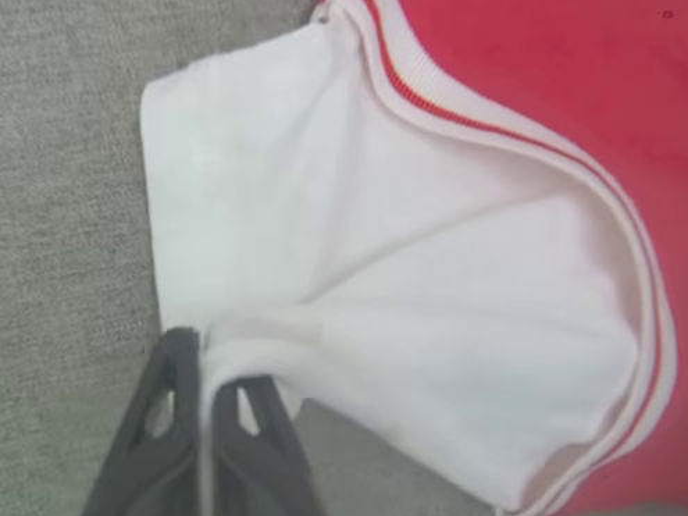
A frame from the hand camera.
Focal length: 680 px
[request] Which is at a greater distance from the camera, the spot at (655, 387) or the spot at (15, 508)?
[reply] spot at (655, 387)
[request] Determine the distance from the spot at (573, 283) to the white sleeve at (374, 277). Report lengths in inches. Digits only.
[reply] 2
[request] Could you estimate how far the spot at (428, 345) is from the camera in inches? Digits only.
[reply] 6
[request] what depth is the white sleeve at (374, 277) at
Report lengths in inches. Digits only.
[reply] 6
[request] Which is closest to the camera between the spot at (573, 283) and the spot at (18, 416)?
[reply] spot at (18, 416)
[request] What's the range from the camera to the spot at (481, 242) in inches? Digits only.
[reply] 6
[request] 11 inches — is the spot at (555, 276) closer than that to the camera? Write 1 for yes and 0 for no.
[reply] 1
